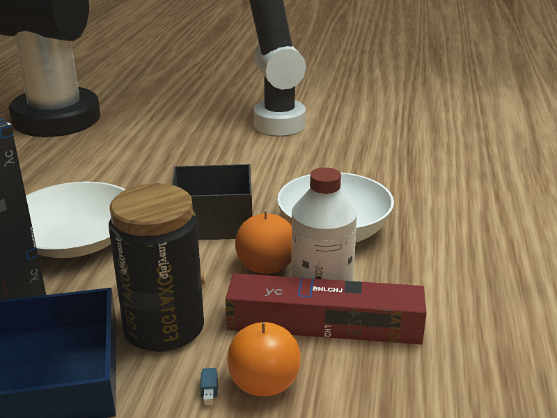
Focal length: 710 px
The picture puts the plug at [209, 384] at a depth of 62cm.
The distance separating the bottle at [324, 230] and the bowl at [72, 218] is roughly 36cm.
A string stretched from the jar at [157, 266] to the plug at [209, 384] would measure 11cm.
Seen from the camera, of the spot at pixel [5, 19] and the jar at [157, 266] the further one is the spot at pixel [5, 19].
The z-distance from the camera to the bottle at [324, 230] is 68cm.
